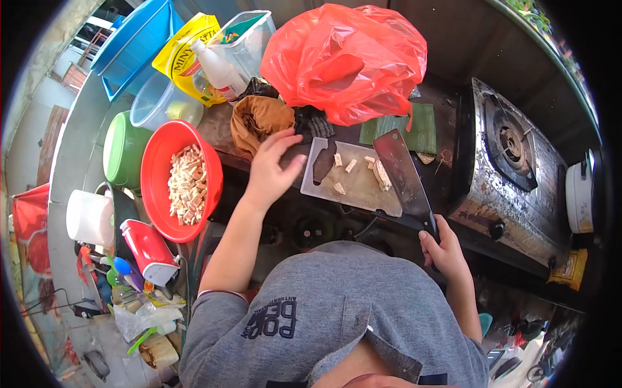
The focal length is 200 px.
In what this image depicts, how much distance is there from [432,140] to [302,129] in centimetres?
32.6

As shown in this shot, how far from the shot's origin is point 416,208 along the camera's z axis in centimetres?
31.2

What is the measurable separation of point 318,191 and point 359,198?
94mm

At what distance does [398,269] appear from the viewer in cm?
23.4

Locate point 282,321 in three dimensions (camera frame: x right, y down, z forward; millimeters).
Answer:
(-22, 131, 181)

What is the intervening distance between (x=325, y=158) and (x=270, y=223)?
1.030 meters

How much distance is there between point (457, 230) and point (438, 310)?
0.268 meters

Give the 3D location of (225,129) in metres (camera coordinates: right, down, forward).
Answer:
(-0.229, -0.205, 0.534)

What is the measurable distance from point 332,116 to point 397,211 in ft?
0.864

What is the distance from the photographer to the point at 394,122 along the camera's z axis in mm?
433

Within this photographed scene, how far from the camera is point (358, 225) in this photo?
1232 millimetres

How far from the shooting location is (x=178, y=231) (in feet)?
1.617

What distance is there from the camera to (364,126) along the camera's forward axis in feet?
1.483

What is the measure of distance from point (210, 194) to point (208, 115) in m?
0.326

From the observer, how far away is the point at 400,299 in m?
0.199

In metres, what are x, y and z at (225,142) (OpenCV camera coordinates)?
(-0.225, -0.162, 0.530)

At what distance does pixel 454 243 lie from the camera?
256mm

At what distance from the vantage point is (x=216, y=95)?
1.678 feet
